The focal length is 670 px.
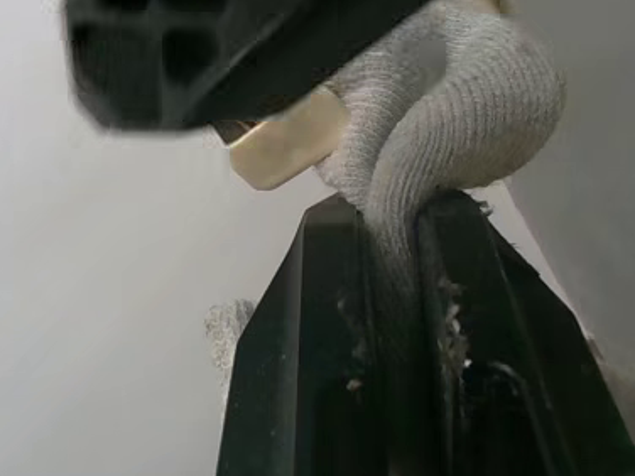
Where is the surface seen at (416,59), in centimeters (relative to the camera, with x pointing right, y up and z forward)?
(1.5, 2.6, 9.4)

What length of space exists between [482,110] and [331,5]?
39mm

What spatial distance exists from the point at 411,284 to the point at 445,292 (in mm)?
11

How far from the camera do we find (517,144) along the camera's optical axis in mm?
91

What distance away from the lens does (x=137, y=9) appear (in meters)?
0.064

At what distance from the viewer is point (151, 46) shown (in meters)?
0.064

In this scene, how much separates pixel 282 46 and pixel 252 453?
3.6 centimetres

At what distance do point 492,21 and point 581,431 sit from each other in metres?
0.060

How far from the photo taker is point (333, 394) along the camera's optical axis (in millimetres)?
63

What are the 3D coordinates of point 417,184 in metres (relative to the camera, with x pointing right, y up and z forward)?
(0.013, 0.007, 0.086)

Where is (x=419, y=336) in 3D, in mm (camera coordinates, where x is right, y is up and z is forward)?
(12, -12, 80)

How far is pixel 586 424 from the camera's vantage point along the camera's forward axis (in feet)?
0.201

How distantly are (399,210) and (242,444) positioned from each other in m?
0.037

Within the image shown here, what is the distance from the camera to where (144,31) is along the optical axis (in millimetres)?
64

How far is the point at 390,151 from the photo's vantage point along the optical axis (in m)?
0.088

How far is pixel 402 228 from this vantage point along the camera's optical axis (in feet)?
0.279

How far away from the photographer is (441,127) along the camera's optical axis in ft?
0.281
